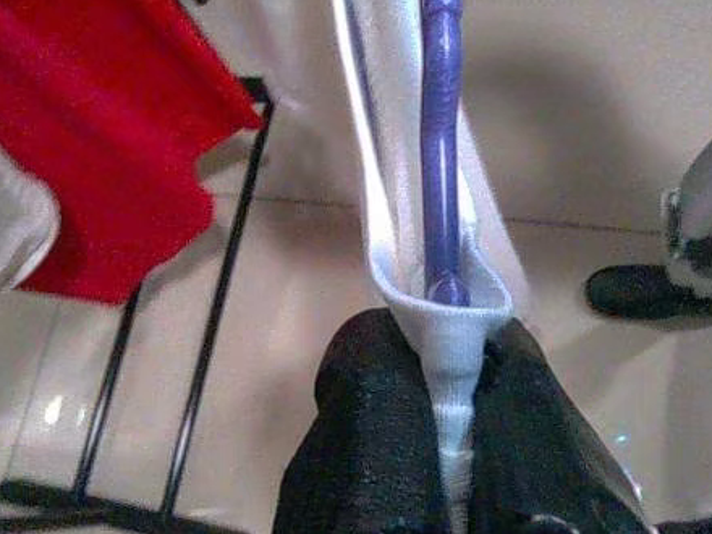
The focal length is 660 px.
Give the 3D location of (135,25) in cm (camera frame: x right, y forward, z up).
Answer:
(-23.3, 70.7, 25.5)

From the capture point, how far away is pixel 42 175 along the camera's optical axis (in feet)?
2.143

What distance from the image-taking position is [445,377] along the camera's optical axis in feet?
0.228

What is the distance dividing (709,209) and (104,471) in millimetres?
838

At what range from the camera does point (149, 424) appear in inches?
36.61

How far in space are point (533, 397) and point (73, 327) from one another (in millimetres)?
1064

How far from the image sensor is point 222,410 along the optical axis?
2.970 feet

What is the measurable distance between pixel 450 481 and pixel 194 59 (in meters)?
0.773

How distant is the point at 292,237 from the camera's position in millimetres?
957

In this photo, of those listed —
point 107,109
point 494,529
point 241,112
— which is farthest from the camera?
point 241,112

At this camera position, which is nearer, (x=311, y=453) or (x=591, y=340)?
(x=311, y=453)

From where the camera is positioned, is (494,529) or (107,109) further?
(107,109)

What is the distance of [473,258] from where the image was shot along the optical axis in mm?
76

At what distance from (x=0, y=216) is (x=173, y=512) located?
0.491 metres

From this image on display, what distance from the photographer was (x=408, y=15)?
0.088 m

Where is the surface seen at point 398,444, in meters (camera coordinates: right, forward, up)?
(0.004, 0.063, -0.017)

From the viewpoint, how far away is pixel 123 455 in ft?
3.041

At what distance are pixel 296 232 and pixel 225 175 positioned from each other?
15.6cm

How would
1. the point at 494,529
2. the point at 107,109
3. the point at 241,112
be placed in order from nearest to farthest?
the point at 494,529 < the point at 107,109 < the point at 241,112

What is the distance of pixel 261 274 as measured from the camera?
954 mm

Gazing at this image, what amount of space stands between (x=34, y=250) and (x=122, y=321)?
370mm

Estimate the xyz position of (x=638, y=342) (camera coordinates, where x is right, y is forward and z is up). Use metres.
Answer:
(0.348, 0.792, -0.094)

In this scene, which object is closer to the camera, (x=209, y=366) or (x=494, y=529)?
(x=494, y=529)
